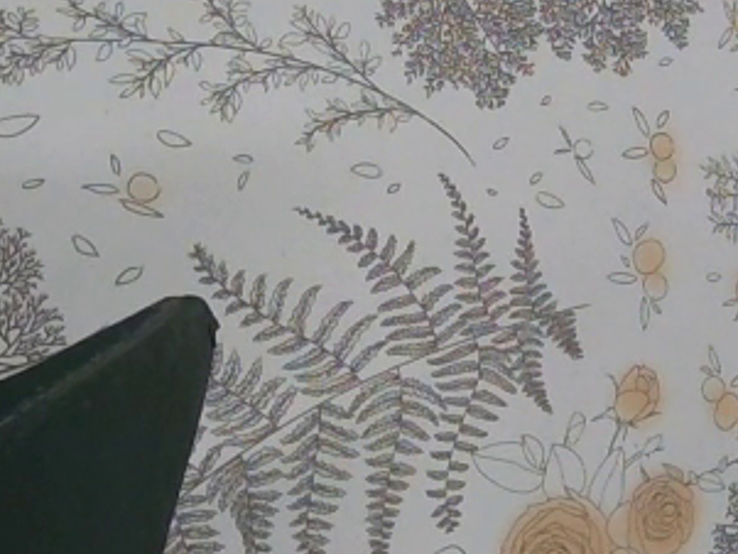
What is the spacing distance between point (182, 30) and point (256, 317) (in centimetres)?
7.4

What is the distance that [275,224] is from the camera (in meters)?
0.254

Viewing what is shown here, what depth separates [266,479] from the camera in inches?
9.94

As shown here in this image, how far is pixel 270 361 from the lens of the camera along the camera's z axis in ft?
0.831

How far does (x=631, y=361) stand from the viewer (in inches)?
11.68

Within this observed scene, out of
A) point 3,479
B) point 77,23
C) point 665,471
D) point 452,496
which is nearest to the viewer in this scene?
point 3,479

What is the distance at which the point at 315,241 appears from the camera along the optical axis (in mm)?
258

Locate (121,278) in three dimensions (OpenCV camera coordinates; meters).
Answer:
(-0.058, 0.000, 0.239)

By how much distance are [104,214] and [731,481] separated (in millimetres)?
214

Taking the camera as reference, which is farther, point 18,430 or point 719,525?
point 719,525

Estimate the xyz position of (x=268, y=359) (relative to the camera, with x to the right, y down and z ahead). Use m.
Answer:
(-0.025, 0.020, 0.253)

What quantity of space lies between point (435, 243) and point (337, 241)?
2.9 centimetres

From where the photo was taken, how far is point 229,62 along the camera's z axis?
0.819 ft

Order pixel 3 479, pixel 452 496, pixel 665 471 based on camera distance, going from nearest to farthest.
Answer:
pixel 3 479 < pixel 452 496 < pixel 665 471

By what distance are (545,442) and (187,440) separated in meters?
0.159

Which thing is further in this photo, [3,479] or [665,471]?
[665,471]

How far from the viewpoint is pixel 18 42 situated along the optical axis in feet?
0.758

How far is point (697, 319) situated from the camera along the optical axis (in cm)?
30.7

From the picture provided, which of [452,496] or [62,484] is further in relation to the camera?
[452,496]

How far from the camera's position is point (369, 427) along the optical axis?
263mm

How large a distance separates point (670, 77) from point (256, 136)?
0.464 feet

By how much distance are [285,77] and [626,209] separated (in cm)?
11.6

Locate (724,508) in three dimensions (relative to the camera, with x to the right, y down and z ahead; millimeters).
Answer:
(117, 77, 311)
